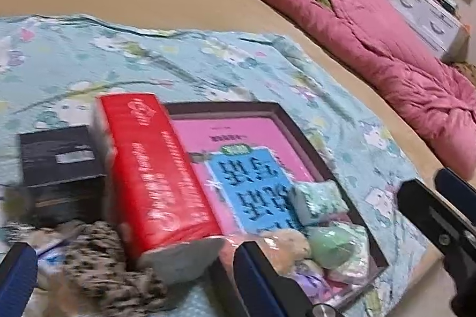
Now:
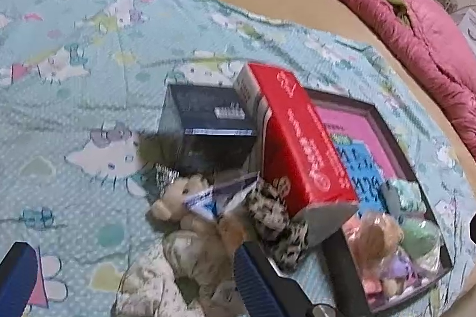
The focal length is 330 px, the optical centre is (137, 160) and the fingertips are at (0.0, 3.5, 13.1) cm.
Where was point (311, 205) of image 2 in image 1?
[151, 250]
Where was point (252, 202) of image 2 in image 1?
[67, 261]
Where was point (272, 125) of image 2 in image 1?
[117, 164]
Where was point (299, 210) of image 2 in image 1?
[139, 256]
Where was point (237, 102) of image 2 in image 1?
[86, 142]
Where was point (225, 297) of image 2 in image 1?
out of view
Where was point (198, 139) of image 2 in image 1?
[49, 189]
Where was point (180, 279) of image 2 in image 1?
out of view
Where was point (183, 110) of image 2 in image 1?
[27, 162]
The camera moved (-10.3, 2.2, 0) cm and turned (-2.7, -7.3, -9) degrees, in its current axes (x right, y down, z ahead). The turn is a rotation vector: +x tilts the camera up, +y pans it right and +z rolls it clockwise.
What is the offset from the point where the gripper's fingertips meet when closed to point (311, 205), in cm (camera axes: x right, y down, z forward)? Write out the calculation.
In image 1: (151, 250)
Lens distortion: too large to triangulate
Depth by eye ≈ 22.2 cm
Right of the camera ≈ 13.0 cm
Down from the camera ≈ 3.4 cm
Offset = (right, down, depth) − fingertips = (13.0, 3.4, 22.2) − (0.0, 3.5, 13.1) = (13.0, -0.1, 9.1) cm
Is that point where the fingertips would close? no
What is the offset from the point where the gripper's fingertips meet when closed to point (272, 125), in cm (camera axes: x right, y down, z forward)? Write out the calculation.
In image 1: (117, 164)
Lens distortion: too large to triangulate
Depth by eye ≈ 27.5 cm
Right of the camera ≈ 12.0 cm
Down from the camera ≈ -3.1 cm
Offset = (right, down, depth) − fingertips = (12.0, -3.1, 27.5) − (0.0, 3.5, 13.1) = (12.0, -6.6, 14.4) cm
Is that point where the fingertips would close? no
